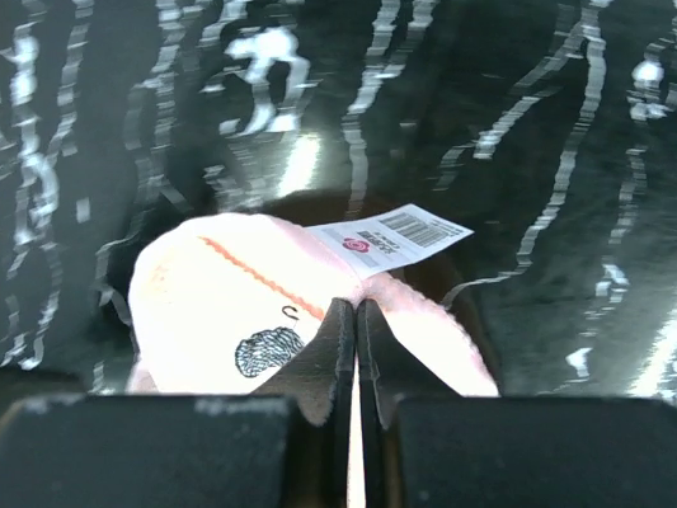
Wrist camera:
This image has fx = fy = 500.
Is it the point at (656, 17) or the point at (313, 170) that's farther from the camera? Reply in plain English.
It would be the point at (313, 170).
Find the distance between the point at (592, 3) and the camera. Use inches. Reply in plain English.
Close to 6.2 in.
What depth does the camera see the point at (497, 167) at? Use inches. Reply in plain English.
The camera is 7.0 in from the point at (497, 167).
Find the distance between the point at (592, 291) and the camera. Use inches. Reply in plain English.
Its depth is about 7.0 in.
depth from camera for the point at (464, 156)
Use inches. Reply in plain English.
That's 7.1 in.
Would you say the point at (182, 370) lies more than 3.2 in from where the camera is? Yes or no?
yes
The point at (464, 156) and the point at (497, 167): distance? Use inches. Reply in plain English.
approx 0.5 in
